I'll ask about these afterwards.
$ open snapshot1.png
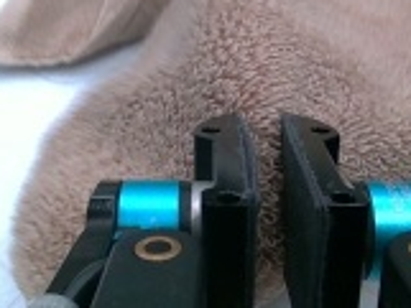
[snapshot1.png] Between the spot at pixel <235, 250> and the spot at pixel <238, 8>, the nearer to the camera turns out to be the spot at pixel <235, 250>.
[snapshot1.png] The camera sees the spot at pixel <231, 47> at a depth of 0.143 m.
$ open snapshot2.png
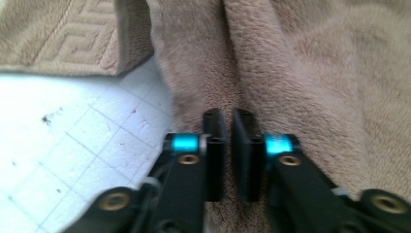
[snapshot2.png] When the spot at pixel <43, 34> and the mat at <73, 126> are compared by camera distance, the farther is the spot at pixel <43, 34>.
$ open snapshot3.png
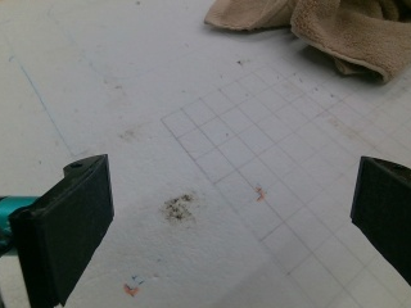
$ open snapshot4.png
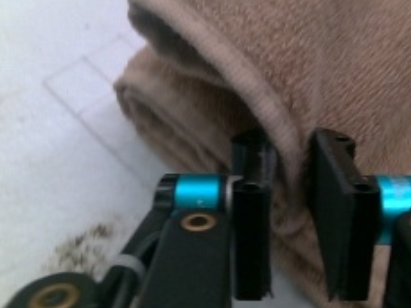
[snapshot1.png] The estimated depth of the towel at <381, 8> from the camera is 0.173 m.
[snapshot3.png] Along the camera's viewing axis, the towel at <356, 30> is 0.249 m out.
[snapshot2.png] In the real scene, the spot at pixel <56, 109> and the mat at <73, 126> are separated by 0.017 m, point to point.
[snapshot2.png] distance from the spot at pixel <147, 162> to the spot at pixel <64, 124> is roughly 0.055 m
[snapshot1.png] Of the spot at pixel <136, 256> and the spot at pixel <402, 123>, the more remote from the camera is the spot at pixel <402, 123>.
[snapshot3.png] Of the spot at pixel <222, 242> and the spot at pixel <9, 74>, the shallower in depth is the spot at pixel <222, 242>.
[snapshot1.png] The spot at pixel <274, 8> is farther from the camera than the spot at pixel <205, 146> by 0.053 m.
